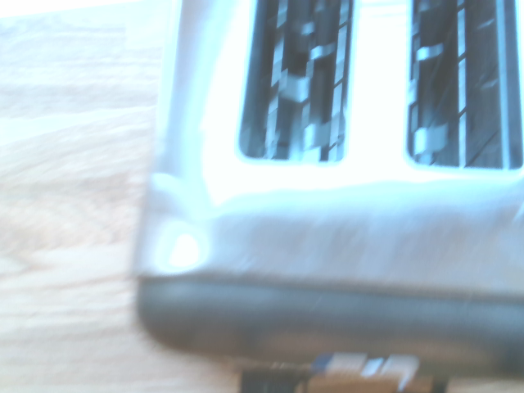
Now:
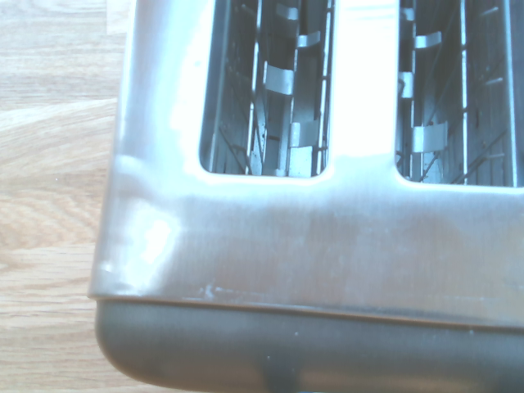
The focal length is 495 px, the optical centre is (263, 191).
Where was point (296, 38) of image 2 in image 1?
[308, 52]
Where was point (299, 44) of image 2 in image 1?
[311, 57]
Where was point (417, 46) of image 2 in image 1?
[418, 58]
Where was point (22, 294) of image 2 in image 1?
[43, 293]
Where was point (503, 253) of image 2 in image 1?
[498, 228]
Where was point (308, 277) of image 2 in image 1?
[329, 250]
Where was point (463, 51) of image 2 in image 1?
[461, 61]
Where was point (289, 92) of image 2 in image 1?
[302, 98]
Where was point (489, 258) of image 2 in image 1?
[485, 233]
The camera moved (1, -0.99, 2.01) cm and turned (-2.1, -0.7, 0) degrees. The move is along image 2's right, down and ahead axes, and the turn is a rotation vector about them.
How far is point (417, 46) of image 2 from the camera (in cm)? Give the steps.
Same point in image 1: (418, 58)
Lens distortion: small
Without the rotation = (418, 58) rotated by (2.1, 0.7, 0) degrees = (426, 38)
Shift in x = 426 - 417 = 9 px, too small to triangulate
Depth by eye ≈ 22.2 cm
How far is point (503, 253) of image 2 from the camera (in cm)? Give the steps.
Same point in image 1: (498, 228)
Lens distortion: small
Without the rotation = (498, 228) rotated by (2.1, 0.7, 0) degrees = (505, 210)
Shift in y = 210 - 253 = -43 px
Pixels from centre = 210 - 191 = 19 px
Depth = (focal length · move down - pixels from centre · move ahead) / shift = (495 · (-0.99) - 19 · 2.01) / (-43) = (-490.05 - 38.19) / (-43) = -528.24 / (-43) = 12.3 cm
